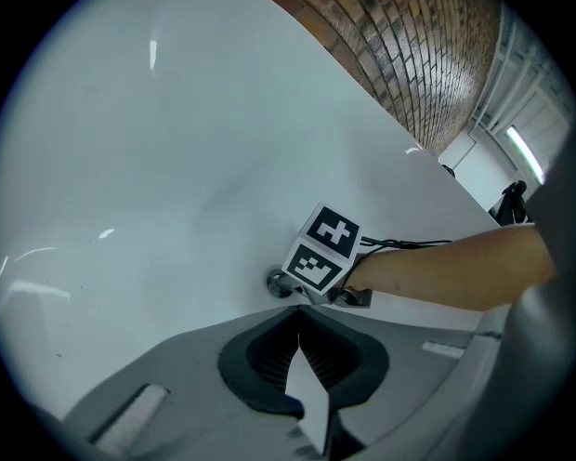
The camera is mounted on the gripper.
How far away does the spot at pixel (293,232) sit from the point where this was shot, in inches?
Close to 12.4 inches.
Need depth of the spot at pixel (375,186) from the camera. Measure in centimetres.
The camera is 39.5 centimetres from the spot at pixel (375,186).
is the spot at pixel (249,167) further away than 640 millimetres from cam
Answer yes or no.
no
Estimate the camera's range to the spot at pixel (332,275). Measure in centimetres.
The depth is 13.9 centimetres.
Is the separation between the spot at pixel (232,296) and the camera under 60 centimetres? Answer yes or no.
yes
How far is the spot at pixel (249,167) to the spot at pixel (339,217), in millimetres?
I'd say 209 millimetres.
